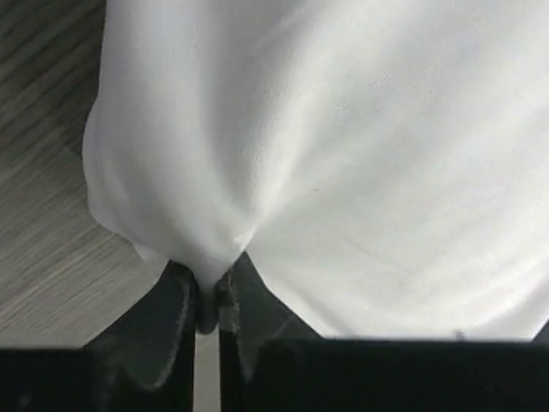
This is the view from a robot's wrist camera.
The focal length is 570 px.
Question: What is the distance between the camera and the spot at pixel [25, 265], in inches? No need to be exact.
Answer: 6

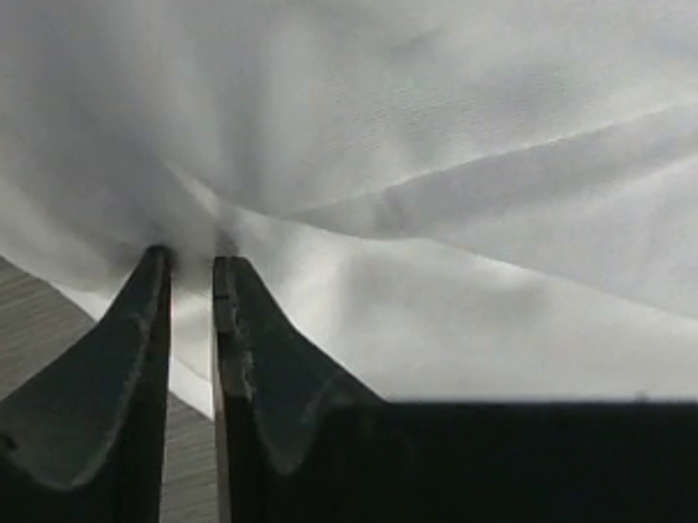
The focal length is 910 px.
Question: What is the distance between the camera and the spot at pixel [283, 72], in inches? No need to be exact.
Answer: 4

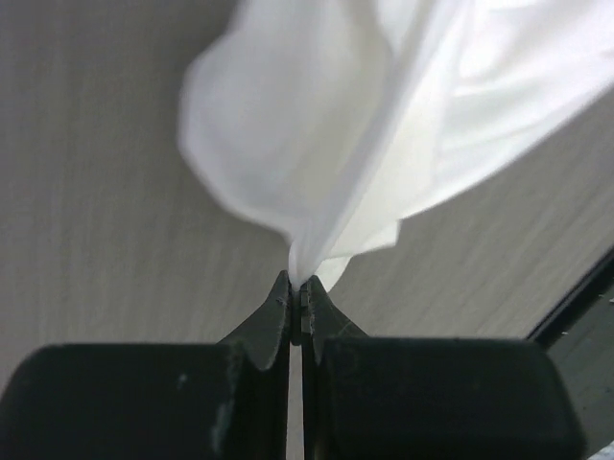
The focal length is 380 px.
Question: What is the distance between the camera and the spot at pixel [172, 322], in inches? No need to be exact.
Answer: 9

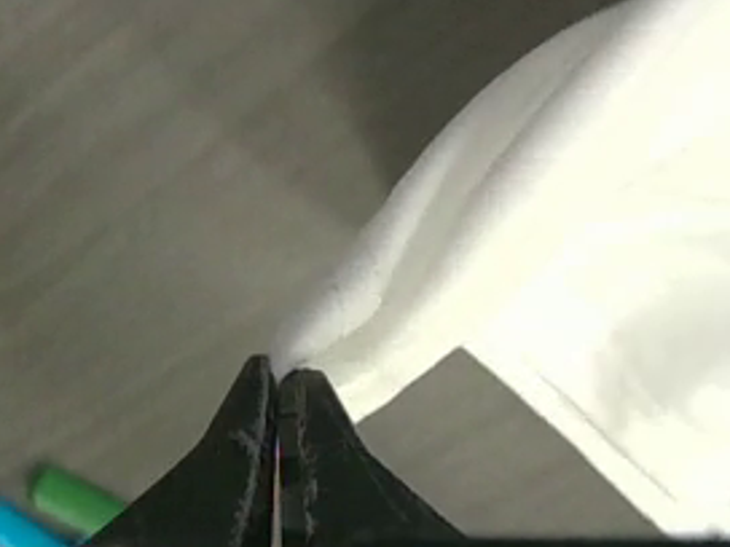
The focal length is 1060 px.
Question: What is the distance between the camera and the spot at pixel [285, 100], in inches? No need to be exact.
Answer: 10

